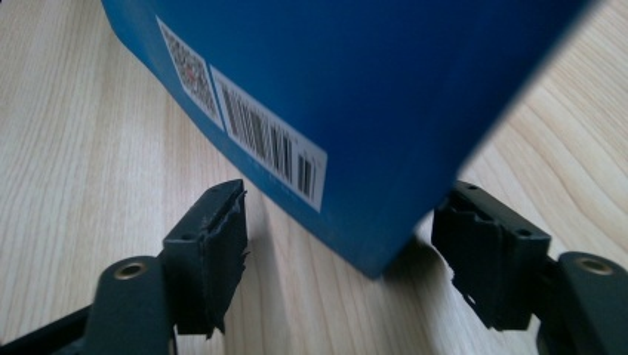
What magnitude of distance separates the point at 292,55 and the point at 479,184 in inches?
3.58

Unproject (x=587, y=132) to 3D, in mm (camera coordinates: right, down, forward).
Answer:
(116, -19, 135)

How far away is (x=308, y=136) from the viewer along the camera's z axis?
6.5 cm

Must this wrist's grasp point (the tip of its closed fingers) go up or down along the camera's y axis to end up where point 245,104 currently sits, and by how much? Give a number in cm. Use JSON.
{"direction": "up", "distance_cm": 2.4}

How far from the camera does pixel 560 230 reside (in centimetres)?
11.1

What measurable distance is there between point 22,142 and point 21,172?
0.015 metres

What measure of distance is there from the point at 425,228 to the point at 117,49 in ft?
0.525

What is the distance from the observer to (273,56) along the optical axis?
0.068 metres

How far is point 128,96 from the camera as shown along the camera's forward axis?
0.452 feet

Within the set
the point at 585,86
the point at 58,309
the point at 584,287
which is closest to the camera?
the point at 584,287

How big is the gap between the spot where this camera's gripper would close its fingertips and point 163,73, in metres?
0.082

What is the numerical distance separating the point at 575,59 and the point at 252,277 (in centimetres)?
18.5

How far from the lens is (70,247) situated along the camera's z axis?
4.04 inches

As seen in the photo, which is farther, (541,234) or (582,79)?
(582,79)

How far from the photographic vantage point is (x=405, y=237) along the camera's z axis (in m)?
0.065

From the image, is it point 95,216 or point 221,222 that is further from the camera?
point 95,216

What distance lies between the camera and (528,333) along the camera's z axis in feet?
0.266

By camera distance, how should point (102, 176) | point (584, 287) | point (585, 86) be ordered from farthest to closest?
1. point (585, 86)
2. point (102, 176)
3. point (584, 287)

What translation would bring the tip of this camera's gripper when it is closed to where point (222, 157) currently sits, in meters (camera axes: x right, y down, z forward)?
(-0.043, -0.014, 0.011)

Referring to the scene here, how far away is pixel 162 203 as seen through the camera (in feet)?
0.368

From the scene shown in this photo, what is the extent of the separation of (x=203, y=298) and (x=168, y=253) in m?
0.011

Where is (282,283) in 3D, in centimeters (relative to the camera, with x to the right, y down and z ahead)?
(-1.0, 3.3, 9.9)

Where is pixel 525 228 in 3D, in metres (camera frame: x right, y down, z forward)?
(0.043, 0.010, 0.065)

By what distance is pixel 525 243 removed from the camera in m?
0.062

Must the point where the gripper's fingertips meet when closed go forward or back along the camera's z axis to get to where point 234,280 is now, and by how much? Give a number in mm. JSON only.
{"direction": "back", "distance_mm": 26}

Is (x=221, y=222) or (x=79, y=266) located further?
(x=79, y=266)

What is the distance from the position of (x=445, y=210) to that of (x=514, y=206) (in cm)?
5.1
